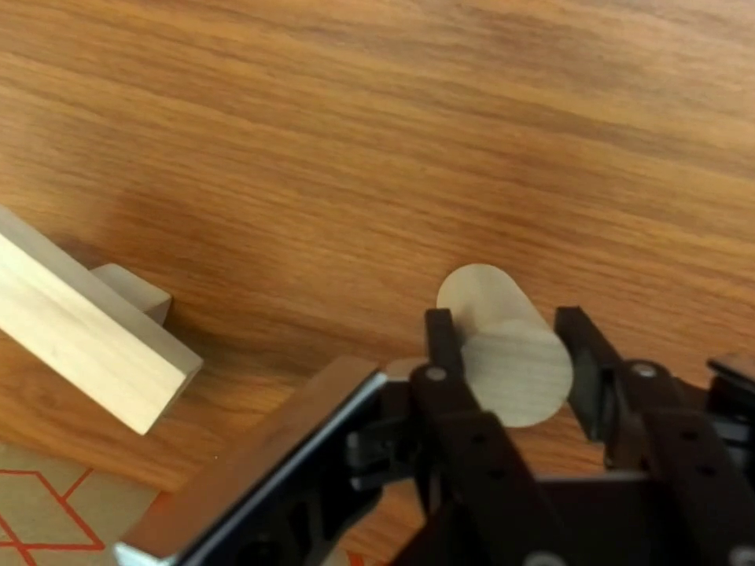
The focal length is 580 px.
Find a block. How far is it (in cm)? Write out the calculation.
Pixel: (0, 264)
Opposite edges: (31, 352), (91, 273)
Span in pixels = √((91 - 31)² + (352 - 273)²) = 99 px
Physical span ≈ 3.2 cm
Depth = focal length · physical span / span in pixels = 580 · 3.2 / 99 = 18.7 cm
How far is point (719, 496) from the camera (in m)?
0.082
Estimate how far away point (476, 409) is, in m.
0.108
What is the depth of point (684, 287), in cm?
20.5
